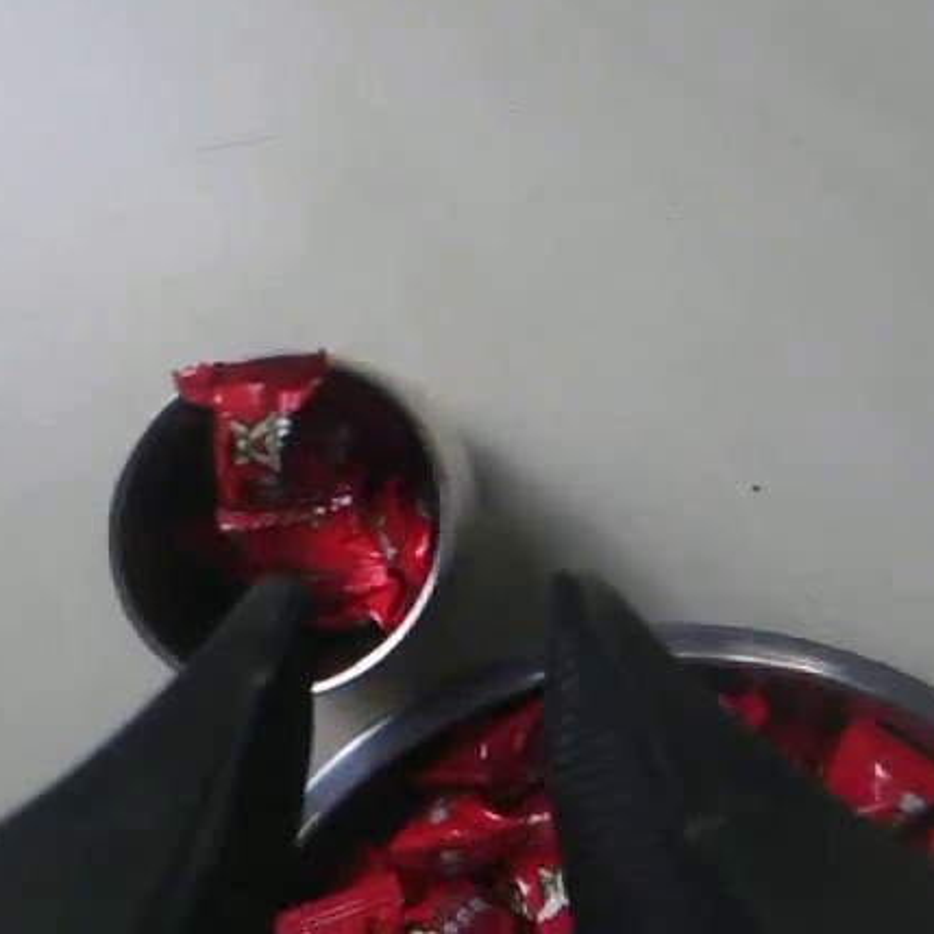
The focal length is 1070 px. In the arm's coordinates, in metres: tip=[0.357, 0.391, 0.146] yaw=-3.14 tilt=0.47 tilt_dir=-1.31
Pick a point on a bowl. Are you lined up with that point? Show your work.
Bowl: pixel (175, 597)
Where the gripper would land: (501, 553)
Error right in the image ≈ -0.061 m
Error up in the image ≈ -0.006 m
Image right, in the arm's axes = (cos(yaw), sin(yaw)) = (cos(-3.14), sin(-3.14)) = (-1.000, -0.002)
Image up, in the arm's axes = (-sin(yaw), cos(yaw)) = (0.002, -1.000)
Move = error right × image right + error up × image up = -0.061 × (-1.000, -0.002) + (-0.006) × (0.002, -1.000) = (0.061, 0.006) m
Goal = tip + move = (0.357, 0.391) + (0.061, 0.006) = (0.418, 0.397) m
Length of the move = √(0.061² + 0.006²) = 0.061 m
Lined up (within 0.02 m)? 0.061 ≥ 0.02, so no
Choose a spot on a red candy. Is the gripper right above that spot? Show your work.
Red candy: pixel (882, 776)
Where the gripper would land: (501, 553)
Error right in the image ≈ 0.088 m
Error up in the image ≈ -0.046 m
Image right, in the arm's axes = (cos(yaw), sin(yaw)) = (cos(-3.14), sin(-3.14)) = (-1.000, -0.002)
Image up, in the arm's axes = (-sin(yaw), cos(yaw)) = (0.002, -1.000)
Move = error right × image right + error up × image up = 0.088 × (-1.000, -0.002) + (-0.046) × (0.002, -1.000) = (-0.088, 0.046) m
Goal = tip + move = (0.357, 0.391) + (-0.088, 0.046) = (0.269, 0.437) m
Length of the move = √((-0.088)² + 0.046²) = 0.099 m
Lined up (within 0.02 m)? 0.099 ≥ 0.02, so no
